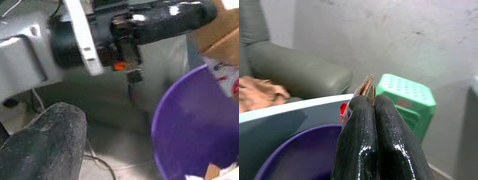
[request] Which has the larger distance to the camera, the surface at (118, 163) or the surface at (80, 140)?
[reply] surface at (118, 163)
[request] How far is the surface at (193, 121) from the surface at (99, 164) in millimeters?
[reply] 579
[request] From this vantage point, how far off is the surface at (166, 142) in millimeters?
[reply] 499
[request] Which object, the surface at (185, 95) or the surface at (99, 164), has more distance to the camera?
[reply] surface at (99, 164)
